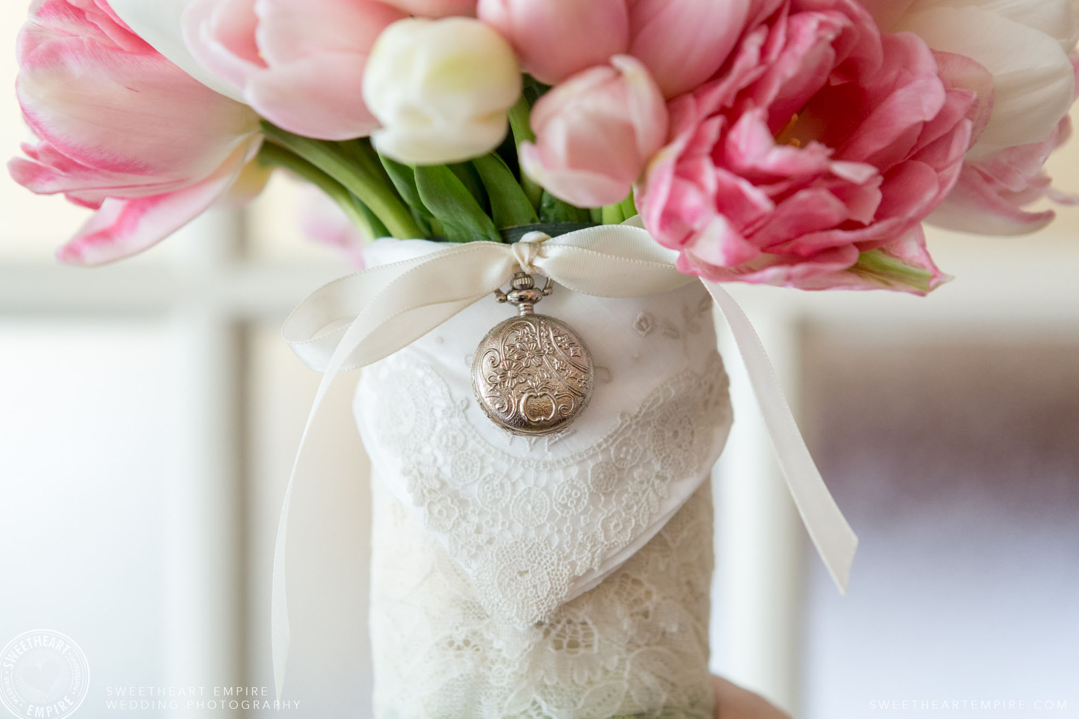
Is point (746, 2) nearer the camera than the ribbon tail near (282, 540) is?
yes

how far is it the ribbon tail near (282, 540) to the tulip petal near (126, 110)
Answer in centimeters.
About 12.2 cm.

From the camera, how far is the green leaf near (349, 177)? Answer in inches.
Somewhere near 14.5 in.

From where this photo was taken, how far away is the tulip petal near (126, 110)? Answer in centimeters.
Roughly 32.6 cm.

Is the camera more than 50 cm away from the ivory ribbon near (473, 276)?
no

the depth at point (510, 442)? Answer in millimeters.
Estimated at 352 mm.

